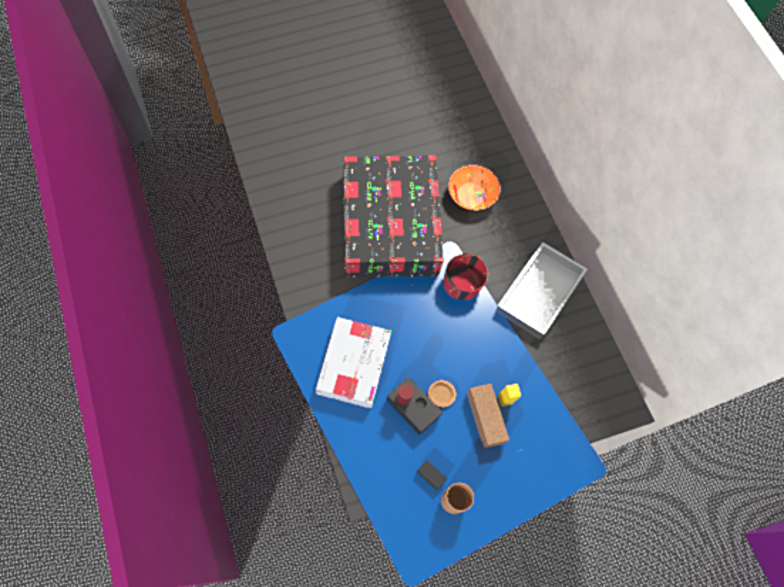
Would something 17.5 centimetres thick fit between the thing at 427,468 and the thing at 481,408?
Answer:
no
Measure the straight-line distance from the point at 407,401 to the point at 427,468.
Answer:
12.8 centimetres
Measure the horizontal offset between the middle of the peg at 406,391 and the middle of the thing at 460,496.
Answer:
20.6 centimetres
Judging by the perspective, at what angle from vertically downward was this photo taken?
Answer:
24°
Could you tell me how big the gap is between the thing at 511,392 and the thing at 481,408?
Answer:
1.5 centimetres
